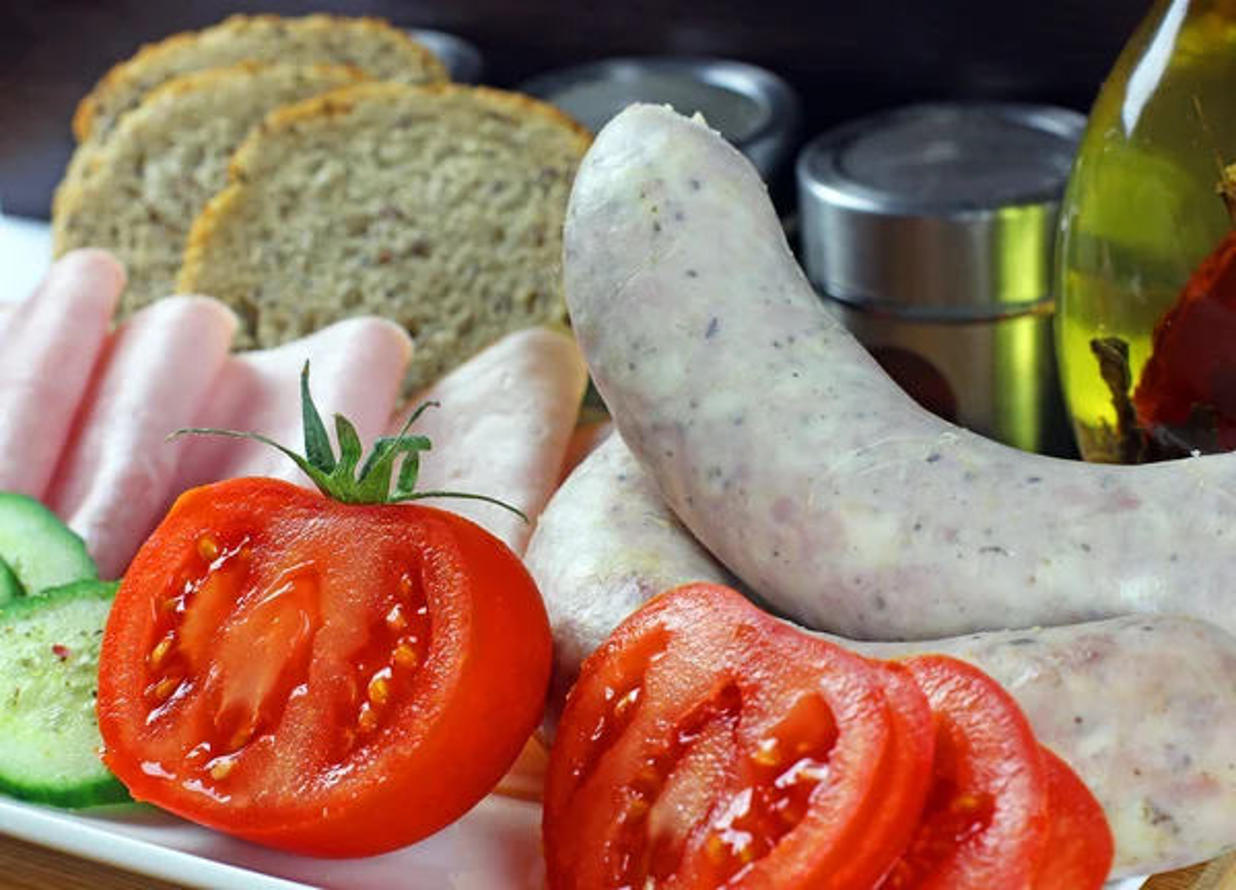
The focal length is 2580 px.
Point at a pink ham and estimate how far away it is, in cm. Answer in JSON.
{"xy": [139, 425], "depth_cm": 50.6}
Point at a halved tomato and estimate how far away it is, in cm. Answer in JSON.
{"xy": [322, 658], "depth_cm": 39.2}
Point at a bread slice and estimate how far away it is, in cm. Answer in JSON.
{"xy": [396, 219], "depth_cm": 57.5}
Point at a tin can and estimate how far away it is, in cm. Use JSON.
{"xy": [950, 256], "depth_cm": 53.6}
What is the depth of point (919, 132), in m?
0.577
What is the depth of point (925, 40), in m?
0.622
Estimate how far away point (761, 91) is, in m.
0.620
